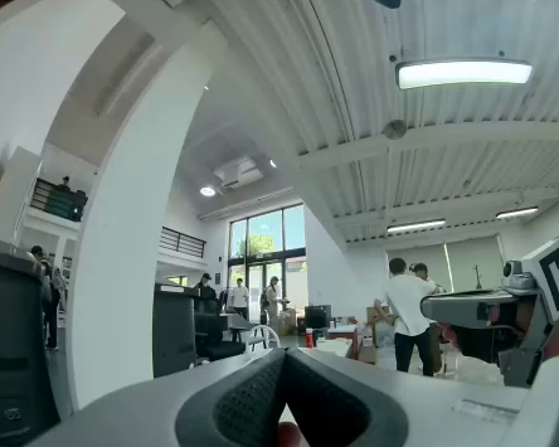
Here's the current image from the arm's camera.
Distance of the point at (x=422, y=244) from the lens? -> 449.1 cm.
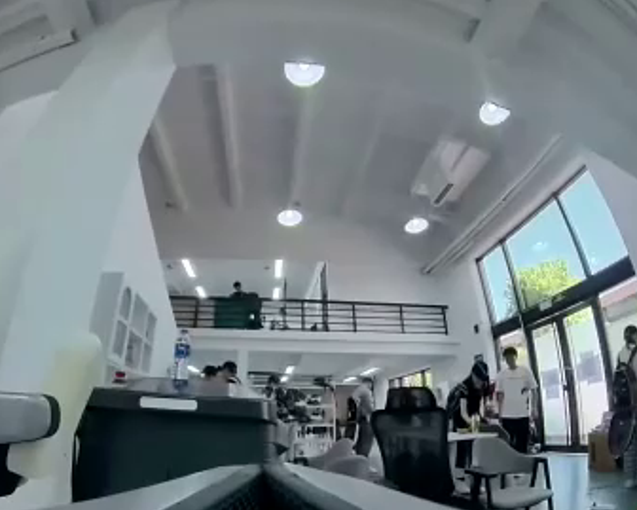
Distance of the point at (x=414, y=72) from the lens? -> 128.3 cm.
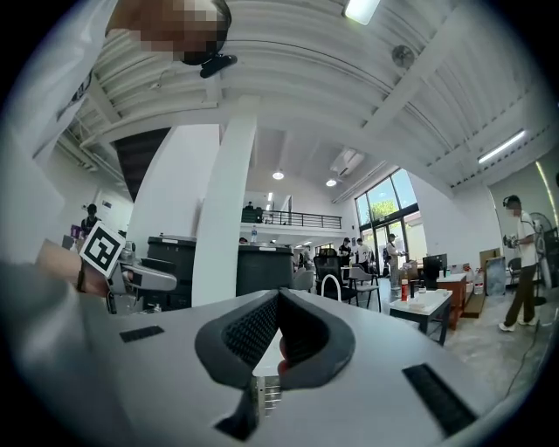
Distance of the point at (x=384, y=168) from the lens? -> 447.1 cm.
